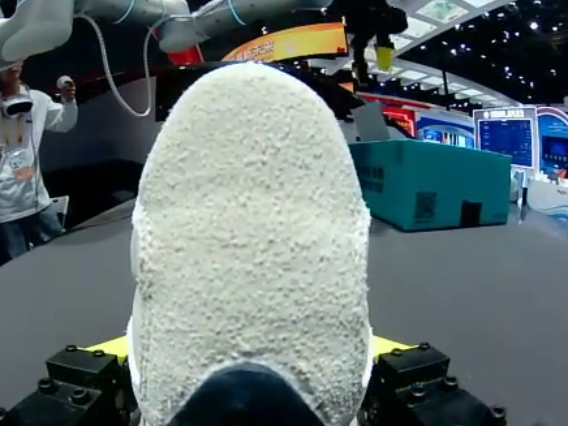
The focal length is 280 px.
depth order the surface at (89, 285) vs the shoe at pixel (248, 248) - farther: the surface at (89, 285)
